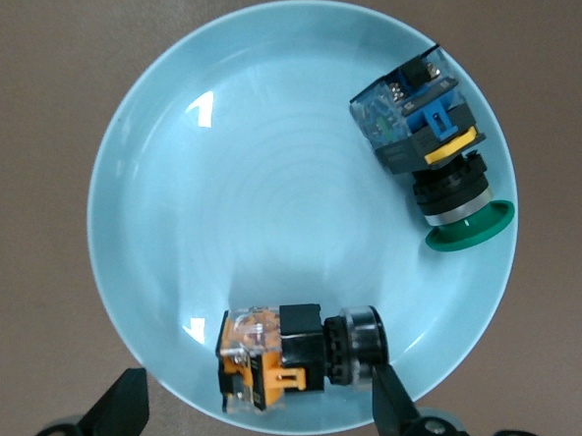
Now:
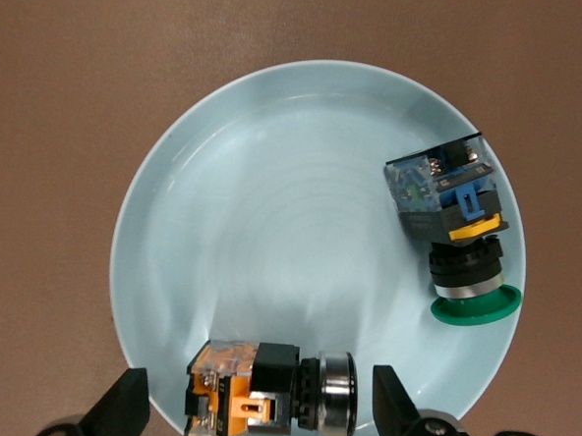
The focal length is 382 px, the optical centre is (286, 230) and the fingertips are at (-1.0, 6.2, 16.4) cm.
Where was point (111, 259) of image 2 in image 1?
[91, 256]
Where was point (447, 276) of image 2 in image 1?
[434, 203]
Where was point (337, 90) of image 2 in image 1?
[282, 36]
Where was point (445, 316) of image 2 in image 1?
[441, 244]
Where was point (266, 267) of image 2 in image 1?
[251, 234]
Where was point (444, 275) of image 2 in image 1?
[431, 203]
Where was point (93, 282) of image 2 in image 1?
[84, 284]
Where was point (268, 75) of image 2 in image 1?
[205, 34]
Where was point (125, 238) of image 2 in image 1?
[100, 232]
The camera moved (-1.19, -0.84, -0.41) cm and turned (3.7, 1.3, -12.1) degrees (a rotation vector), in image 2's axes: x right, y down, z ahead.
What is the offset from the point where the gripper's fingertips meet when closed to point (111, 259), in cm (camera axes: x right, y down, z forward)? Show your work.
Match in image 1: (91, 256)
Lens distortion: small
Without the rotation = (91, 256) rotated by (-3.7, -1.3, 12.1) degrees = (76, 238)
Shift in x = 76 − 111 = -35 px
Pixels from centre = 76 − 286 = -210 px
Depth = (focal length × move right − pixels from centre × move ahead) / shift = (382 × (-1.19) − (-210) × (-0.41)) / (-35) = (-454.58 − 86.1) / (-35) = -540.68 / (-35) = 15.4 cm
Right of the camera = (x − centre x) × depth / focal length = (111 − 286) × 15.4 / 382 = -7.1 cm
Down from the camera = (y − centre y) × depth / focal length = (259 − 230) × 15.4 / 382 = 1.2 cm
From the fingertips = (right, down, depth) − fingertips = (-7.1, 1.2, 15.4) − (-1.0, 6.2, 16.4) = (-6.1, -5.0, -1.0) cm
Between the fingers? no
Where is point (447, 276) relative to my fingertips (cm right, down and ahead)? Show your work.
Match in image 1: (434, 203)
Lens distortion: small
Without the rotation = (434, 203) rotated by (-3.7, -1.3, 12.1) degrees = (424, 258)
Shift in x = 424 − 447 = -23 px
Pixels from centre = 424 − 286 = 138 px
Depth = (focal length × move right − pixels from centre × move ahead) / shift = (382 × (-1.19) − 138 × (-0.41)) / (-23) = (-454.58 − (-56.58)) / (-23) = -398 / (-23) = 17.3 cm
Right of the camera = (x − centre x) × depth / focal length = (447 − 286) × 17.3 / 382 = 7.3 cm
Down from the camera = (y − centre y) × depth / focal length = (276 − 230) × 17.3 / 382 = 2.1 cm
From the fingertips = (right, down, depth) − fingertips = (7.3, 2.1, 17.3) − (-1.0, 6.2, 16.4) = (8.3, -4.1, 0.9) cm
Between the fingers? no
